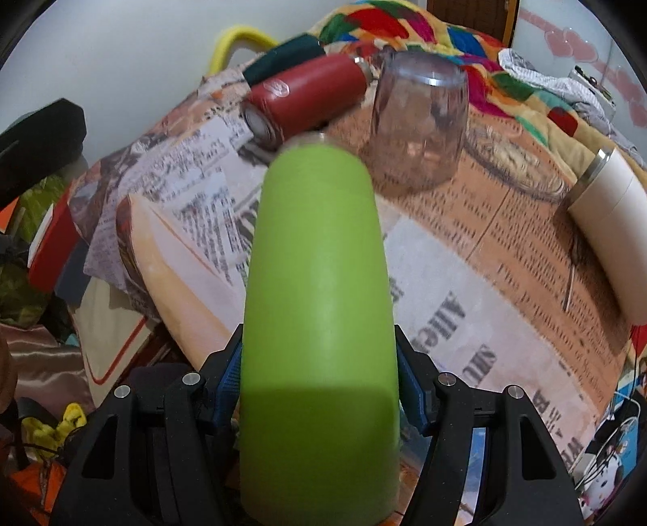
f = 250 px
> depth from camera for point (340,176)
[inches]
Approx. 4 inches
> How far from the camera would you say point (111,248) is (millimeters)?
Approx. 307 millimeters
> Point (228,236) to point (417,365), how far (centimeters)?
Approx. 15 centimeters
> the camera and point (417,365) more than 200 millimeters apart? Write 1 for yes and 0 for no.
0
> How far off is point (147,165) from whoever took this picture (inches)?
Approx. 11 inches
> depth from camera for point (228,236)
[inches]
Approx. 7 inches
